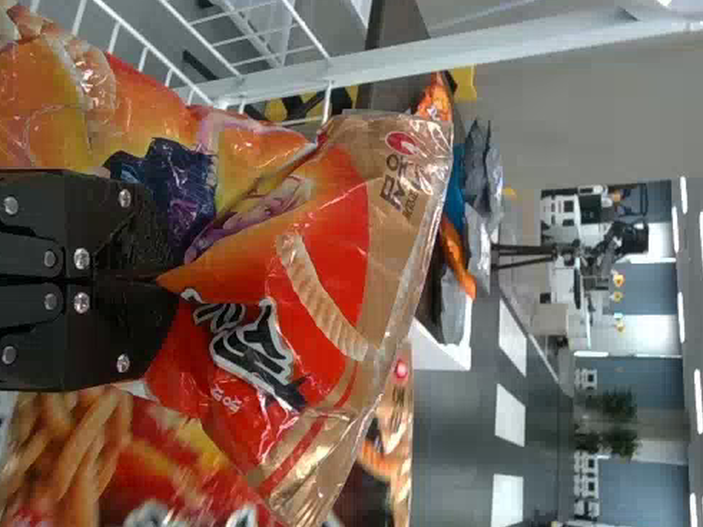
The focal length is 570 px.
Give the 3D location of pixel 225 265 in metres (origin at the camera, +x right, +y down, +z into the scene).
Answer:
(-0.032, 0.001, 0.147)

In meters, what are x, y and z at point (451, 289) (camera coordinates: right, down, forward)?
(0.271, 0.072, 1.517)

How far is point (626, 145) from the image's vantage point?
1.997 meters

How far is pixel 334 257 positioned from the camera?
0.149 m

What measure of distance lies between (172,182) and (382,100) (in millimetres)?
1110

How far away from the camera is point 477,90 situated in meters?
1.946

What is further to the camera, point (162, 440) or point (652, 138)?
point (652, 138)

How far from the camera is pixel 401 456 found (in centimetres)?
29.2

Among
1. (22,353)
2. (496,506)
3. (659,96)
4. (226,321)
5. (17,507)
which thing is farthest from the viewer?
(496,506)

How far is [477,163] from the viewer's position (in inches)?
60.60

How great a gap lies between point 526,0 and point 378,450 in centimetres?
173.6

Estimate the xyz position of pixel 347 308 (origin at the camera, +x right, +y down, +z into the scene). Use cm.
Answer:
(-0.1, 1.2, 14.8)

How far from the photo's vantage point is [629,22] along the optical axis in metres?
0.315

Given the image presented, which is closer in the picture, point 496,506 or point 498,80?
point 498,80

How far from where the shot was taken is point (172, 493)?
0.254 m

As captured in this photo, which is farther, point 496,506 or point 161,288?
point 496,506

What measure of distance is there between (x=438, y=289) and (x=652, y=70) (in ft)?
3.253

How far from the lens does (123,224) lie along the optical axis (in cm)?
14.4

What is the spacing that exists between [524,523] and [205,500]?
7059 mm

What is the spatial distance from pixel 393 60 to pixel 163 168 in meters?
0.243

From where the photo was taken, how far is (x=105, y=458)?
0.259 m

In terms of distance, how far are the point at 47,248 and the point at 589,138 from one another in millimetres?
2146

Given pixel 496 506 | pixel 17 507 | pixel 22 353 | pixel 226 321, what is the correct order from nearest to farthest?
pixel 22 353 → pixel 226 321 → pixel 17 507 → pixel 496 506
